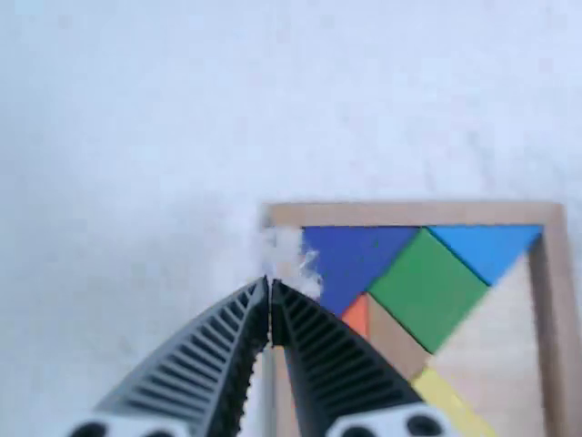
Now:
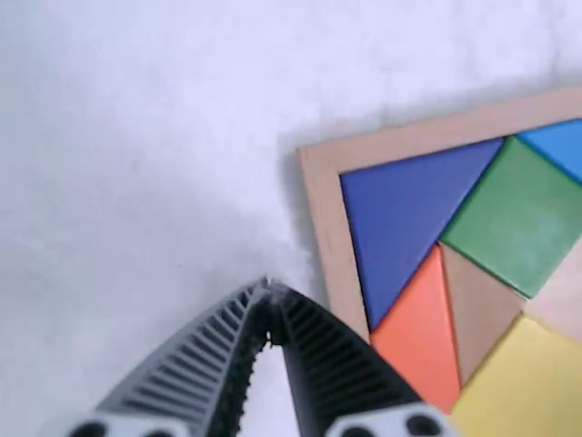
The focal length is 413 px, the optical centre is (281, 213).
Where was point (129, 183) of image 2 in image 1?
[186, 269]
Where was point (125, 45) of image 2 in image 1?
[186, 175]
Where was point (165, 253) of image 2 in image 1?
hidden
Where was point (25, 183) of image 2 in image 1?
[109, 275]
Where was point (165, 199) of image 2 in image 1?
[213, 279]
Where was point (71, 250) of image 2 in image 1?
[140, 325]
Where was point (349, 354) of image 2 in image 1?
on the gripper
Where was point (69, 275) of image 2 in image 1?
[137, 346]
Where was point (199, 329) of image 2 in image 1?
on the gripper
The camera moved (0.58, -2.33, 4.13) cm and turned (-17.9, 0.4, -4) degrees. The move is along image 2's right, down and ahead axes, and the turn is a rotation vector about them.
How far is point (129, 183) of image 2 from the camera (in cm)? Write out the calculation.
In image 1: (186, 269)
Lens distortion: small
Corrected for the turn = (186, 269) rotated by (17.9, -0.4, 4) degrees = (183, 132)
Parallax in x = 183 − 129 = 54 px
Pixels from centre = 183 − 281 = -98 px
Depth = (focal length × move right − pixels from centre × move ahead) / parallax = (413 × 0.58 − (-98) × 4.13) / 54 = (239.54 − (-404.74)) / 54 = 644.28 / 54 = 11.9 cm
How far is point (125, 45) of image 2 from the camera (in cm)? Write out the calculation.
In image 1: (186, 175)
Lens distortion: small
Corrected for the turn = (186, 175) rotated by (17.9, -0.4, 4) degrees = (183, 29)
Parallax in x = 183 − 125 = 58 px
Pixels from centre = 183 − 281 = -98 px
Depth = (focal length × move right − pixels from centre × move ahead) / parallax = (413 × 0.58 − (-98) × 4.13) / 58 = (239.54 − (-404.74)) / 58 = 644.28 / 58 = 11.1 cm
